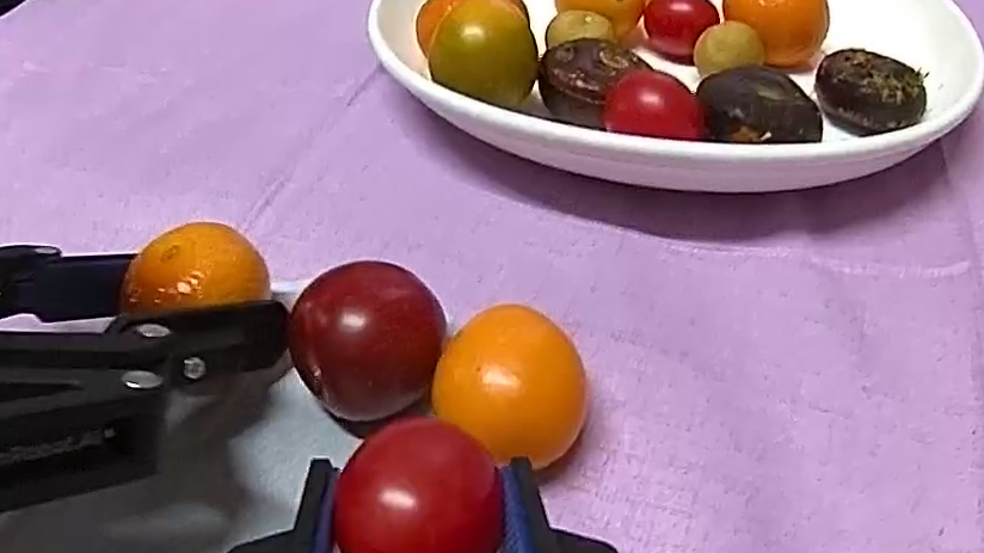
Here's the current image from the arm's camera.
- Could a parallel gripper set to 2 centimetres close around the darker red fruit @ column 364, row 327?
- nope
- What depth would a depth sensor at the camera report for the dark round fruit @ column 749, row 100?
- around 20.4 centimetres
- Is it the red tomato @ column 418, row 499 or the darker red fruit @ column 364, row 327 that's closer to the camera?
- the red tomato
